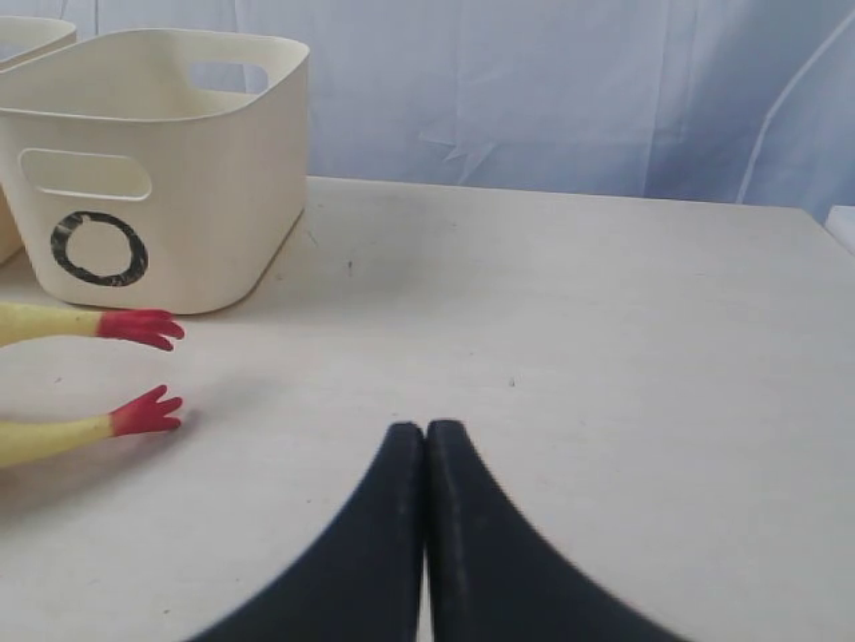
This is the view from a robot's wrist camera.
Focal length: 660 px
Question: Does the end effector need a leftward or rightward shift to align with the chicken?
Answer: left

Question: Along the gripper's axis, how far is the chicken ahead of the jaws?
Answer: 0.177 m

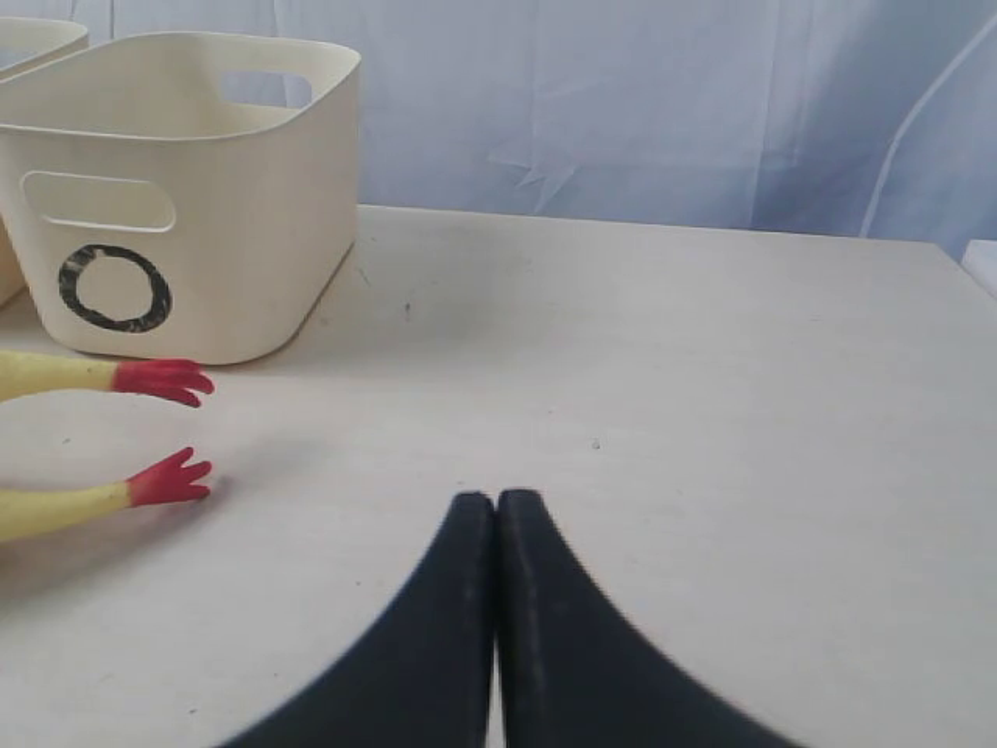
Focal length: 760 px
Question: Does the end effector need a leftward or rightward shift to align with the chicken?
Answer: left

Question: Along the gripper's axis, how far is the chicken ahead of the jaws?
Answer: 0.177 m

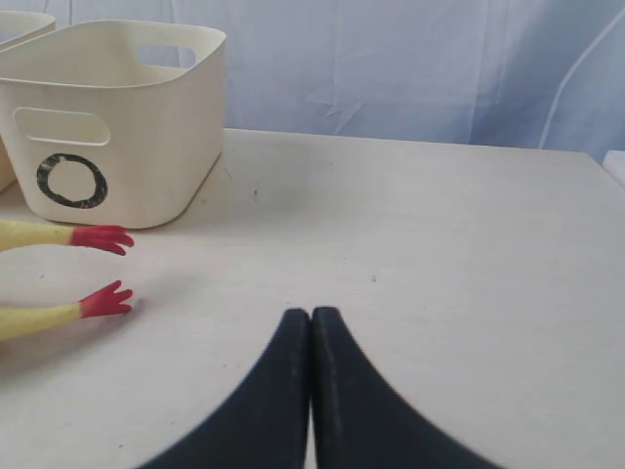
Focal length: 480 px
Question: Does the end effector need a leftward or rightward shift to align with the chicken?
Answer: left

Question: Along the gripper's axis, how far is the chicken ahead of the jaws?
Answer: 0.177 m

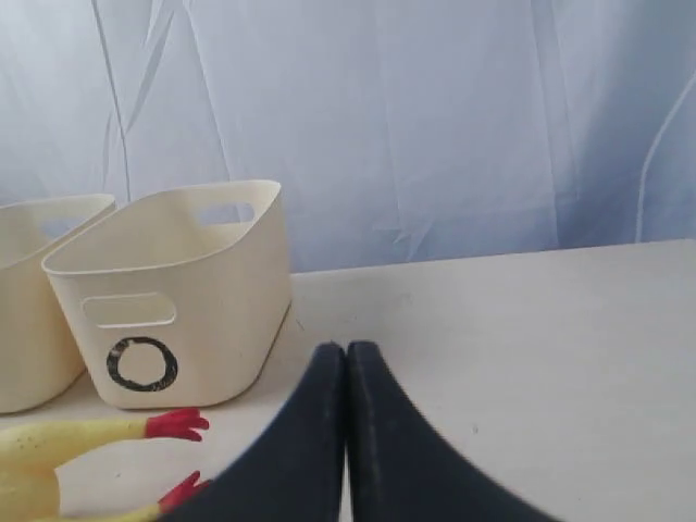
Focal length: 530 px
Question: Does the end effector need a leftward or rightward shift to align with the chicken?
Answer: left

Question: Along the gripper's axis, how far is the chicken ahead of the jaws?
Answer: 0.177 m

